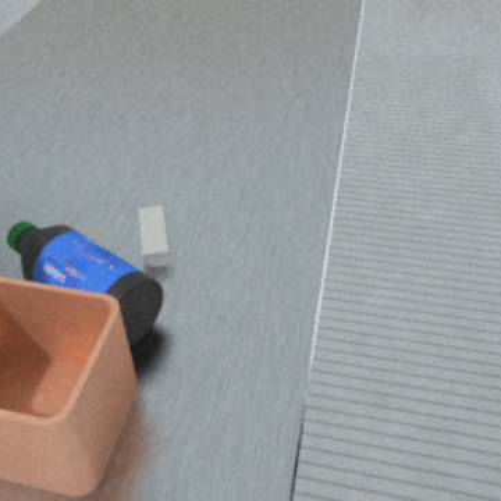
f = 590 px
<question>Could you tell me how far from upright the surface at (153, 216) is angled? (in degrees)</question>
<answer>90 degrees</answer>
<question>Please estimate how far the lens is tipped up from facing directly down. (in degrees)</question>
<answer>46 degrees</answer>
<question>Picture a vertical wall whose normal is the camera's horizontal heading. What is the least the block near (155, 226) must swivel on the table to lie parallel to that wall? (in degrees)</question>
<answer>79 degrees</answer>
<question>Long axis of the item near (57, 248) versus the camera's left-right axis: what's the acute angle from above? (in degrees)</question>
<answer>38 degrees</answer>
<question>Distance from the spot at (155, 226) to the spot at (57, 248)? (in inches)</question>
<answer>4 inches</answer>
